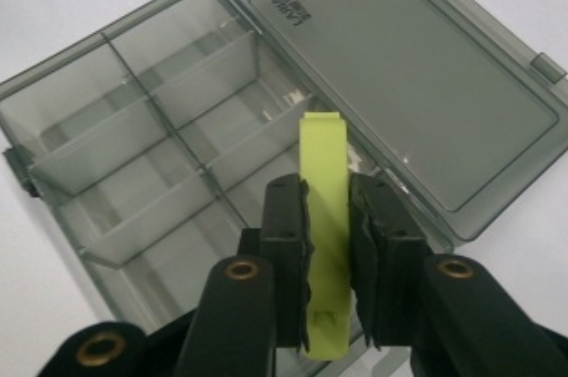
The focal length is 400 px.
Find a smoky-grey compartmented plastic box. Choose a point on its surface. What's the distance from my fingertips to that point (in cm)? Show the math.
Where the fingertips would meet: at (320, 204), depth ≈ 11.2 cm
Smoky-grey compartmented plastic box: at (147, 122), depth ≈ 20.6 cm
Ahead = object depth − fingertip depth = 20.6 − 11.2 = 9.4 cm
Right of the fingertips ≈ -8.3 cm
Down from the fingertips ≈ -3.7 cm
Total distance = √(ahead² + right² + down²) = √(9.4² + (-8.3)² + (-3.7)²) = 13.1 cm
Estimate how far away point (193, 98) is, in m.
0.22
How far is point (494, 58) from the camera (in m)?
0.24
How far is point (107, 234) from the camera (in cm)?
16.8
